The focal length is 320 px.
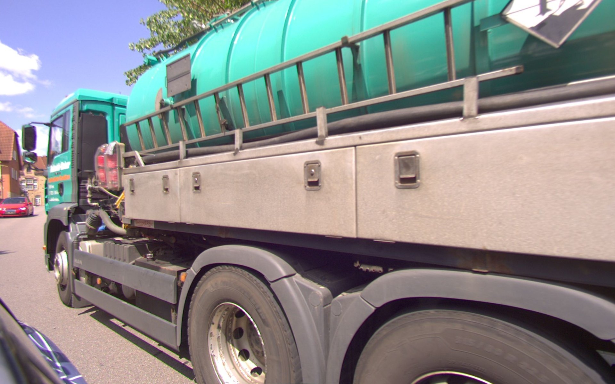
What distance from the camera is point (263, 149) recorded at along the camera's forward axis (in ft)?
6.11

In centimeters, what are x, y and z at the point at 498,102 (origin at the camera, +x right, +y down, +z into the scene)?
(66, -29, 108)

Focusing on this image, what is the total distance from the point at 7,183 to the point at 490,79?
54523 millimetres

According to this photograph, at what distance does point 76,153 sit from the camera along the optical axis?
13.4 feet

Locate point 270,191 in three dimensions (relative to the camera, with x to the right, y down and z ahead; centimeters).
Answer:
(-18, 0, 181)

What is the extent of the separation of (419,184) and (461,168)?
159 mm

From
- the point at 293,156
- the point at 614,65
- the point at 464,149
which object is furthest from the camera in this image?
the point at 293,156

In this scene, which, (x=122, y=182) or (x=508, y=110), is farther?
(x=122, y=182)

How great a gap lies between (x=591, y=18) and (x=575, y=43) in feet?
0.46

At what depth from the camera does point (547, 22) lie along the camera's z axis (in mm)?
1183

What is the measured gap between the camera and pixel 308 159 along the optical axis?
1.77 meters

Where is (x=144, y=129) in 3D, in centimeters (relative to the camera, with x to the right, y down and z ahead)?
(-196, -74, 396)

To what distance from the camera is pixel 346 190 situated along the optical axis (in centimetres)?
156

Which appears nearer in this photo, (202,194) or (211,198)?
(202,194)

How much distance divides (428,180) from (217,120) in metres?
1.89

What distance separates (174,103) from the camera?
2.76m

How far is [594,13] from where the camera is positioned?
3.80 ft

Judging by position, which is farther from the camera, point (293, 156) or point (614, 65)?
point (293, 156)

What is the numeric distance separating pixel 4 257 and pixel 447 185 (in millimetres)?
10852

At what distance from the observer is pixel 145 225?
3705mm

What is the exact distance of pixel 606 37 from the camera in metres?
1.09

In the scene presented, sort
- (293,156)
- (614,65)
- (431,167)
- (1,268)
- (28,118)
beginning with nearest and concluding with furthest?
(431,167) → (614,65) → (293,156) → (28,118) → (1,268)

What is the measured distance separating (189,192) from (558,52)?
1964mm
